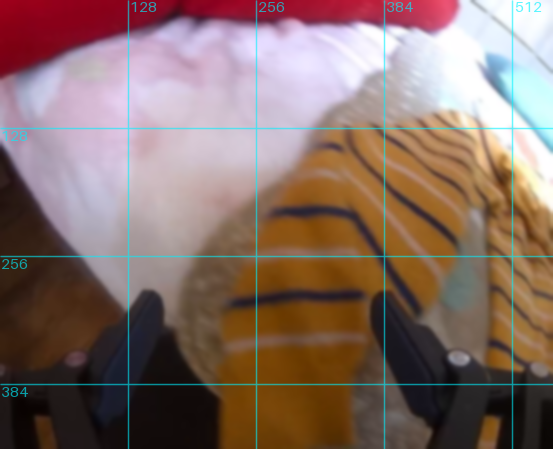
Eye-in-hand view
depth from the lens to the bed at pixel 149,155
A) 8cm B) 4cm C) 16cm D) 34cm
C
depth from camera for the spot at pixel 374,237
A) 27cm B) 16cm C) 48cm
B
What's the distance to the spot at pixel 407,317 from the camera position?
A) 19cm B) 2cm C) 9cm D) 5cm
C
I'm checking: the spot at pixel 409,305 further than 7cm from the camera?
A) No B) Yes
B
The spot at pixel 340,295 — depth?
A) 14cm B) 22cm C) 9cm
A
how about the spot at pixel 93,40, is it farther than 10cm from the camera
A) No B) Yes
B
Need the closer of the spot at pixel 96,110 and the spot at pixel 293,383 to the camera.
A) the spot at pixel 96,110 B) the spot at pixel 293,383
B
